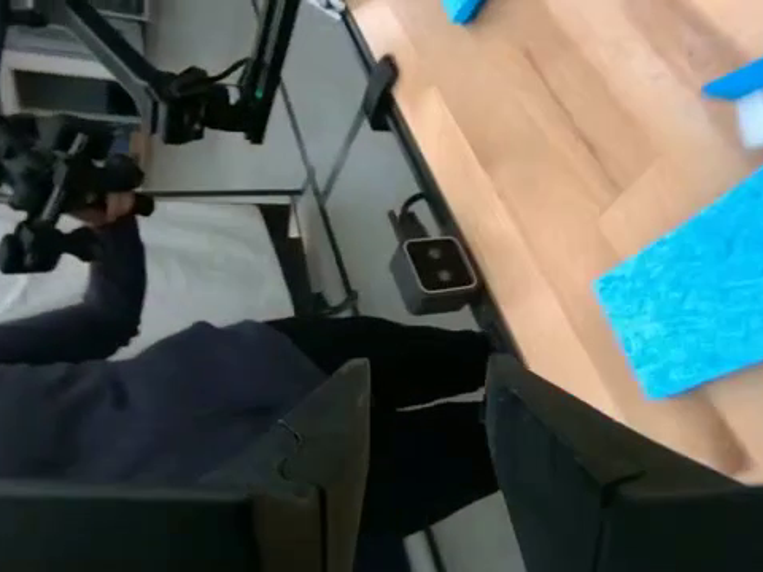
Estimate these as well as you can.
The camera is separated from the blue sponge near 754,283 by 0.187m.
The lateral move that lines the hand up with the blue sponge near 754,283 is 0.131m right.
